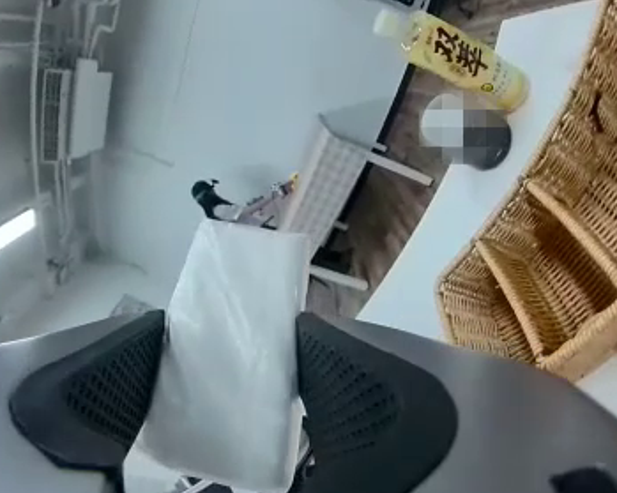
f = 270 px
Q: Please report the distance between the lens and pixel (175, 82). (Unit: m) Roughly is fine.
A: About 2.00 m.
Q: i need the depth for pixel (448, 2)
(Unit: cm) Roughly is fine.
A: About 159 cm.
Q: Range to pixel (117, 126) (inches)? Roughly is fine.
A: About 86 in.
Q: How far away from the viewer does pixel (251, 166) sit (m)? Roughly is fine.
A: About 2.53 m.
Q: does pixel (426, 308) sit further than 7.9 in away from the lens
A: Yep.
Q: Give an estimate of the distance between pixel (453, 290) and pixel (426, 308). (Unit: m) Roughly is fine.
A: About 0.15 m.
